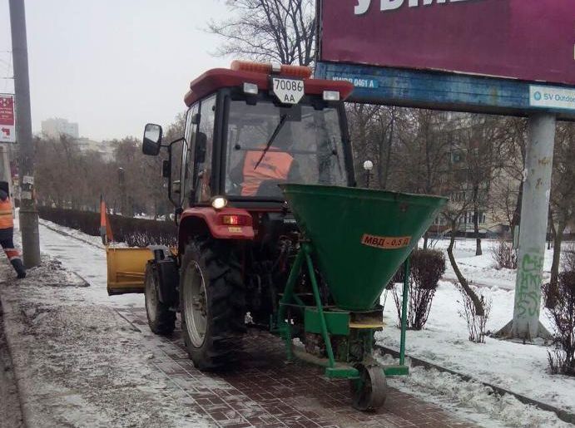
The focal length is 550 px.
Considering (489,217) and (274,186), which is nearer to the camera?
(274,186)

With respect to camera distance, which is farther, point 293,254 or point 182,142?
point 182,142

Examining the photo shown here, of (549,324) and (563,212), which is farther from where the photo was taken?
(563,212)

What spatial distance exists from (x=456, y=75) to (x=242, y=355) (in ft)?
15.4

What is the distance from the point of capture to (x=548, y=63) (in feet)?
24.7

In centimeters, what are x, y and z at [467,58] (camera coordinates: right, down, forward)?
(247, -214, 749)

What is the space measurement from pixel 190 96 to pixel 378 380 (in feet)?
12.3

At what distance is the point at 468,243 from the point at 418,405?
41064mm

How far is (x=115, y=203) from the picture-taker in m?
53.9

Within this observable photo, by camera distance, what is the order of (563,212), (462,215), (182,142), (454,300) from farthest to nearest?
(563,212)
(462,215)
(454,300)
(182,142)

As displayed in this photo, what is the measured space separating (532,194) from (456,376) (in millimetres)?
3545

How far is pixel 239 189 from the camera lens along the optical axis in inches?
211

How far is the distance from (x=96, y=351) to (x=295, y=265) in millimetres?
2705

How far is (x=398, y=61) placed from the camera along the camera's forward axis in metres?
7.39

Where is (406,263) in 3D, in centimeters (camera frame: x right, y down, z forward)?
(103, 43, 473)

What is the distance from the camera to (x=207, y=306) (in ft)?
16.5

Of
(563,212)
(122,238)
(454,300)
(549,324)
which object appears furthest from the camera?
(122,238)

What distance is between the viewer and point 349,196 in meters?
4.08

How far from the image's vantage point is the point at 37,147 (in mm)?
60688

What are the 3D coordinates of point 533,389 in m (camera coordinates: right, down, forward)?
(2.09, 1.49, 4.63)

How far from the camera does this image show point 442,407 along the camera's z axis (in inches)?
180

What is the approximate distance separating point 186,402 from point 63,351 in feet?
6.70

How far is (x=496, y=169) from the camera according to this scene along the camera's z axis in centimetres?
1778
